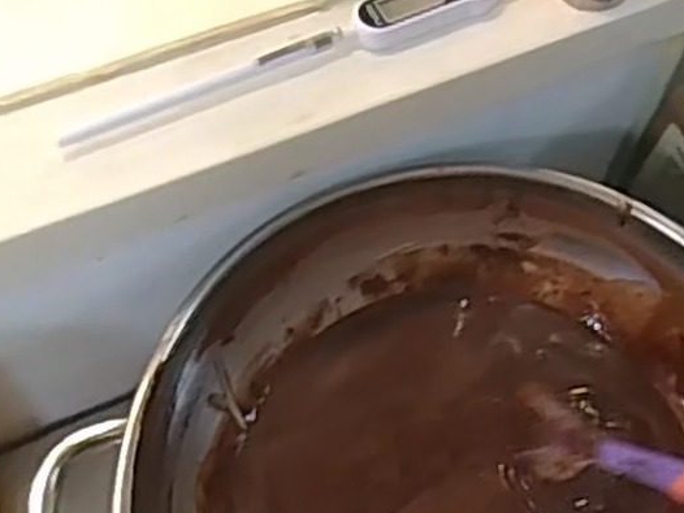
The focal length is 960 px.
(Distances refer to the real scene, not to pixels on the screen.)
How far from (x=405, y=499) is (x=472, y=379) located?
8.3 centimetres

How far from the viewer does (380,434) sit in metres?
0.563

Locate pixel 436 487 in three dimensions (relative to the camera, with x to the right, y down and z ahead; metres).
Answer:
(0.054, 0.130, 0.548)

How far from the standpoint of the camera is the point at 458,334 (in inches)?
23.52

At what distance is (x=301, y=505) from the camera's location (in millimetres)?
540

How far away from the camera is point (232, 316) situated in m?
0.547

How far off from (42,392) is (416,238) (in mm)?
252

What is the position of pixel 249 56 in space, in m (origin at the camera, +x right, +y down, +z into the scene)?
(-0.046, -0.099, 0.469)

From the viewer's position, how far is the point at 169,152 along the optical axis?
45.4 cm

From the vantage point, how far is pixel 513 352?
0.587 m

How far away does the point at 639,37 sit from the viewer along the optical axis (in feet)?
1.768

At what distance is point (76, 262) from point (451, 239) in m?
0.223

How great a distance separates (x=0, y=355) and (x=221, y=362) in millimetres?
131

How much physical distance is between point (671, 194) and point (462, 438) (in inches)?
9.37

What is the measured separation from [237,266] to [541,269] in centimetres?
19.1

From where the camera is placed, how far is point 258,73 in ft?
1.520

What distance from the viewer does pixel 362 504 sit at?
1.778ft

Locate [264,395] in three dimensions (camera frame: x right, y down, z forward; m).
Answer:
(-0.045, 0.081, 0.572)
